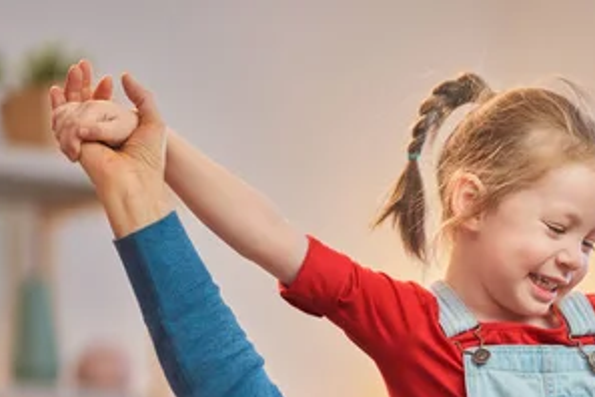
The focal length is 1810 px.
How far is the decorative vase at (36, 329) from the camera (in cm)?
405.9
